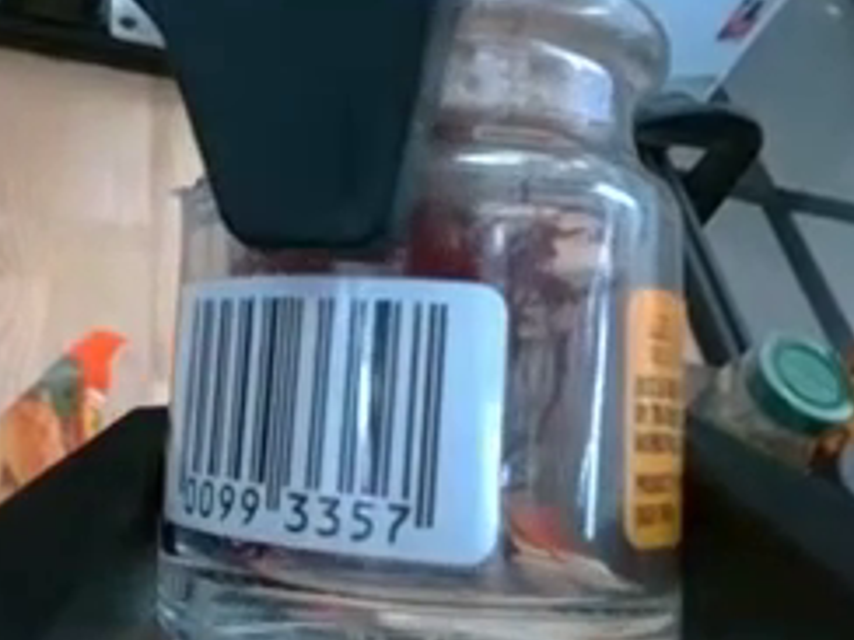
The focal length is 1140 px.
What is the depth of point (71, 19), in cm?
61.1
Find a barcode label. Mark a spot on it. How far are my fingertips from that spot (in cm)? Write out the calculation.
Where the fingertips would meet: pixel (395, 448), depth: about 10.9 cm
Barcode label: pixel (337, 424), depth: about 7.5 cm
Forward = object depth - fingertip depth = 7.5 - 10.9 = -3.4 cm
Right of the fingertips: about -0.7 cm
Down from the fingertips: about -0.7 cm
Distance = sqrt(forward^2 + right^2 + down^2) = sqrt((-3.4)^2 + (-0.7)^2 + (-0.7)^2) = 3.5 cm
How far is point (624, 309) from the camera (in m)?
0.078
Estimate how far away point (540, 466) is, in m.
0.074
